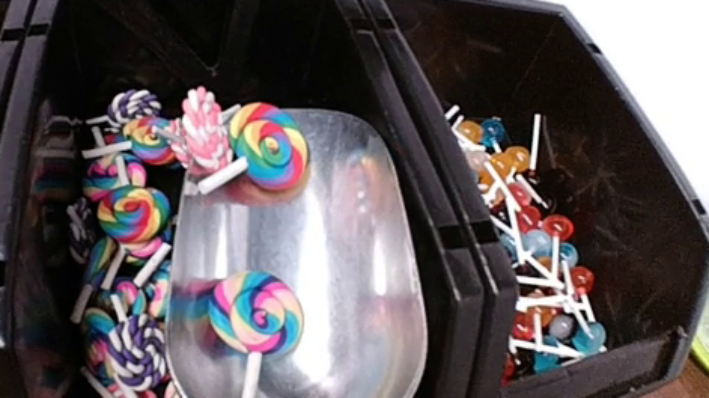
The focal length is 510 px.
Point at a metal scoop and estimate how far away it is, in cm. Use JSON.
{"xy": [336, 238], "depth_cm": 13.2}
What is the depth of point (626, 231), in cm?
19.5
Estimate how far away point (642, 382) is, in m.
0.16
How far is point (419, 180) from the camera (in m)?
0.13
